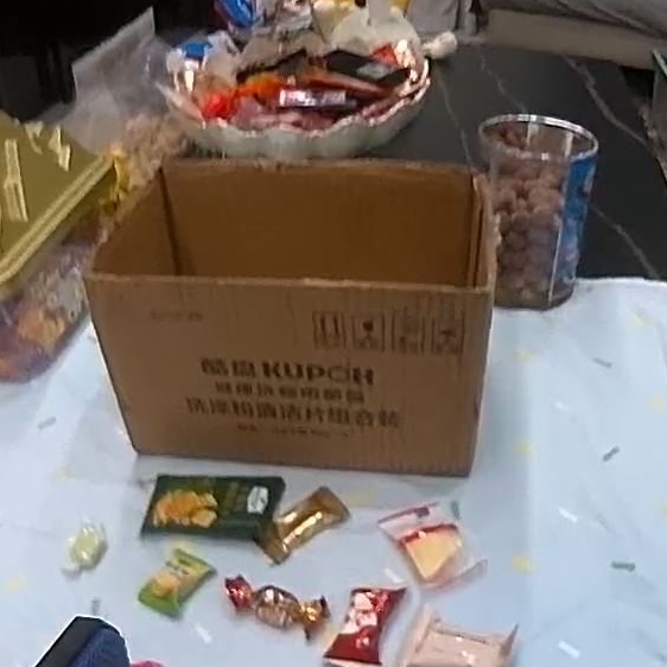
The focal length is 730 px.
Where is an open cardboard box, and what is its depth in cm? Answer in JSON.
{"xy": [299, 325], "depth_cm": 39.2}
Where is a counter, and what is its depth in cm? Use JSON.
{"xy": [655, 442], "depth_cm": 50.7}
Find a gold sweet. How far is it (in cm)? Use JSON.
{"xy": [303, 521], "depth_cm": 44.3}
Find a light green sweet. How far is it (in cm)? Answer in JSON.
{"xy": [173, 580], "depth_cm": 40.0}
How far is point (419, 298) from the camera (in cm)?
37.5
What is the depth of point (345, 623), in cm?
38.6
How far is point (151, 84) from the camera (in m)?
0.738
